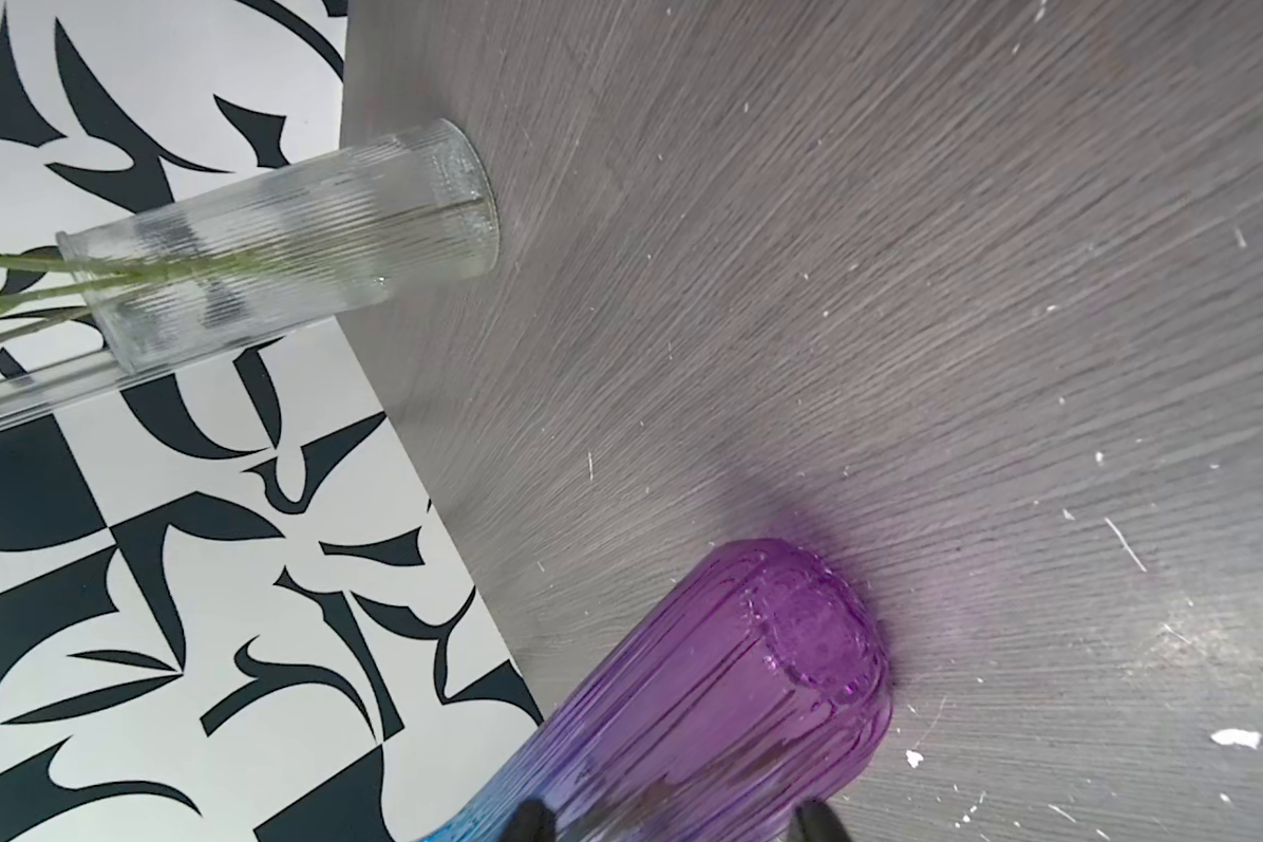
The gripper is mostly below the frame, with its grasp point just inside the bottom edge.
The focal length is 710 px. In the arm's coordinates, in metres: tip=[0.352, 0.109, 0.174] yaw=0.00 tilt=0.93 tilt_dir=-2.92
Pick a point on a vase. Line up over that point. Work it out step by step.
Vase: at (653, 801)
Where the gripper would land: (1184, 392)
Error right in the image ≈ -0.069 m
Error up in the image ≈ -0.153 m
Image right, in the arm's axes = (cos(yaw), sin(yaw)) = (cos(0.00), sin(0.00)) = (1.000, 0.000)
Image up, in the arm's axes = (-sin(yaw), cos(yaw)) = (0.000, 1.000)
Move = error right × image right + error up × image up = -0.069 × (1.000, 0.000) + (-0.153) × (0.000, 1.000) = (-0.069, -0.153) m
Goal = tip + move = (0.352, 0.109) + (-0.069, -0.153) = (0.283, -0.044) m
Length of the move = √((-0.069)² + (-0.153)²) = 0.168 m
Lined up already (within 0.02 m)? 0.168 ≥ 0.02, so no
